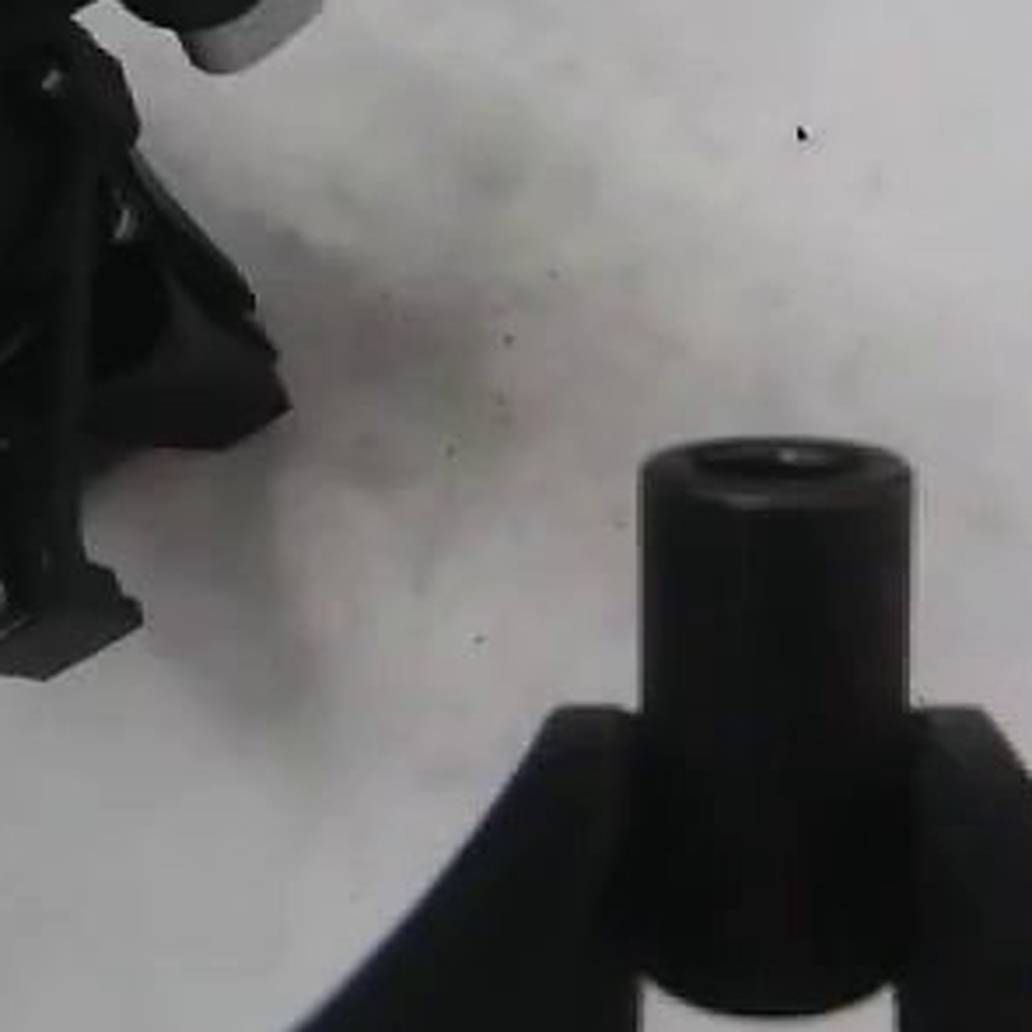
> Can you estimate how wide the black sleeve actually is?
1.7 centimeters
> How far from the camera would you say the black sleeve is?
10.5 centimeters
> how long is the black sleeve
3.7 centimeters
